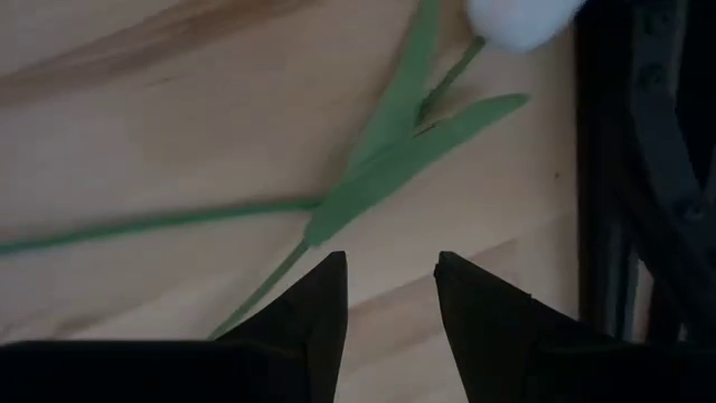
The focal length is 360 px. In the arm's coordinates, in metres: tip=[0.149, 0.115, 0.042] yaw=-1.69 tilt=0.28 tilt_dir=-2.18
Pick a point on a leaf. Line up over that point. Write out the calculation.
Leaf: pixel (359, 194)
Spot straight below the gripper: (353, 187)
Gap right in the picture ~ 0.003 m
Gap up in the picture ~ -0.004 m
Picture right, in the arm's axes = (cos(yaw), sin(yaw)) = (cos(-1.69), sin(-1.69)) = (-0.119, -0.993)
Picture up, in the arm's axes = (-sin(yaw), cos(yaw)) = (0.993, -0.119)
Move = gap right * picture right + gap up * picture up = 0.003 * (-0.119, -0.993) + (-0.004) * (0.993, -0.119) = (-0.004, -0.003) m
Target = tip + move = (0.149, 0.115) + (-0.004, -0.003) = (0.145, 0.112) m
Length of the move = sqrt((-0.004)**2 + (-0.003)**2) = 0.005 m
Lined up already (within 0.02 m)? 0.005 < 0.02, so yes
